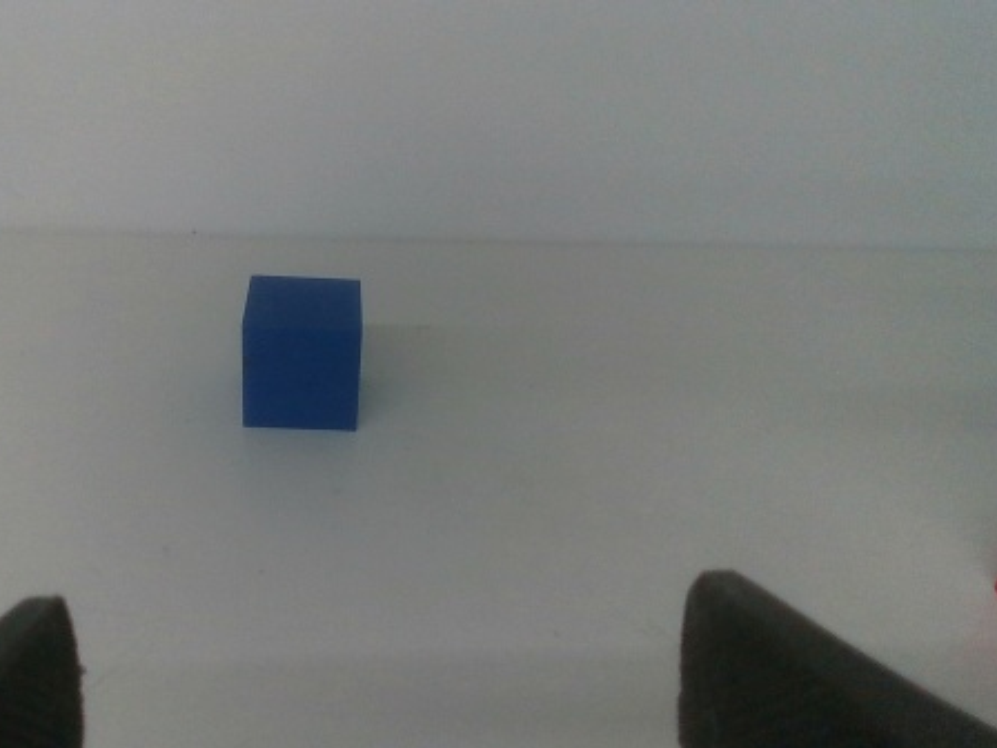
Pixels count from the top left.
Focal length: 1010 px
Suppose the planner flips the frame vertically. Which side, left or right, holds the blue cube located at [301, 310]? left
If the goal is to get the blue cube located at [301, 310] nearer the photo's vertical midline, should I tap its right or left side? left
